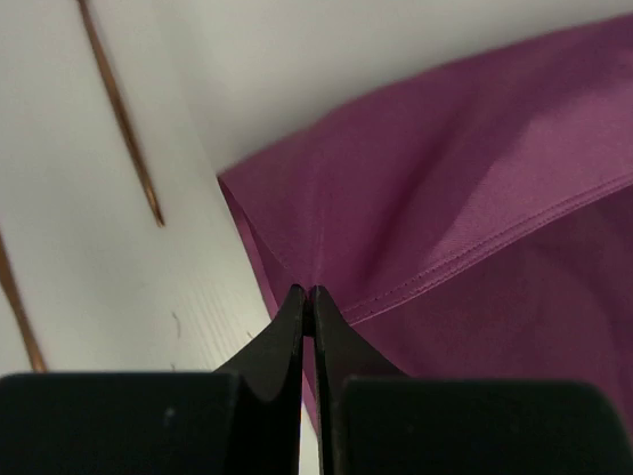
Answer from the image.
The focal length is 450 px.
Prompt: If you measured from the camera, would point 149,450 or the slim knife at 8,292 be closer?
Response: Point 149,450

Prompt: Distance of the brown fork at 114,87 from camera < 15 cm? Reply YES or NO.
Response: NO

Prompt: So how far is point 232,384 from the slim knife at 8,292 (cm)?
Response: 34.0 cm

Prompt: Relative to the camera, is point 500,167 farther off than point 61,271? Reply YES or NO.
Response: NO

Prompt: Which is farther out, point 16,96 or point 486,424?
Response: Point 16,96

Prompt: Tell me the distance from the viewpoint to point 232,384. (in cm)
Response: 3.5 cm

